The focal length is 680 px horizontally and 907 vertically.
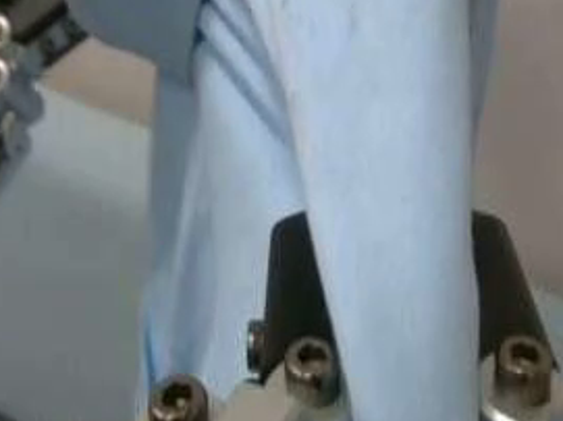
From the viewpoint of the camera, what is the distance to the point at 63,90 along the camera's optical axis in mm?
809

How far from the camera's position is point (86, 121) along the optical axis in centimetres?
79.1

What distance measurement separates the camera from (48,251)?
2.883 feet

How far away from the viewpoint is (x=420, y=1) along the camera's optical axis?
11.3 centimetres

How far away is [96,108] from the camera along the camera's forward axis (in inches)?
31.29

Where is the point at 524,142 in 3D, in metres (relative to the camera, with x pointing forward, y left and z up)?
(0.613, -0.225, 0.048)

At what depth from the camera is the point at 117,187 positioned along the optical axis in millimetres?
789

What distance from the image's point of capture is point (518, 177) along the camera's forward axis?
24.72 inches

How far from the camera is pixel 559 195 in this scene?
618 mm

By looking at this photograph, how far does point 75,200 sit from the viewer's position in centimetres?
82.6
